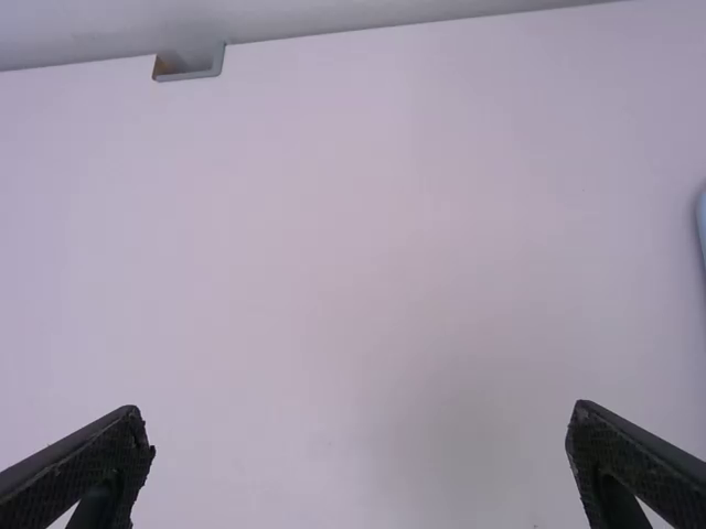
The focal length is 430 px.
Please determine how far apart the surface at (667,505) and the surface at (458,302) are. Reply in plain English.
The distance is about 20.6 centimeters.
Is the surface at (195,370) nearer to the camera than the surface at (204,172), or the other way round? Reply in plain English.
Closer: the surface at (195,370)
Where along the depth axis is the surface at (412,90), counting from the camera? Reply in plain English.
It's 32.1 centimeters away.
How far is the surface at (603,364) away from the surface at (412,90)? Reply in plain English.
About 22.5 centimeters apart.
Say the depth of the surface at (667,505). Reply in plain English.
I'd estimate 6.5 centimeters.
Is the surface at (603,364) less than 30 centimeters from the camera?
Yes
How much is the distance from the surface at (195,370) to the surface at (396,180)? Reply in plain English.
18.8 centimeters
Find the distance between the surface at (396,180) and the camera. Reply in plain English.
It's about 30.1 centimeters away.
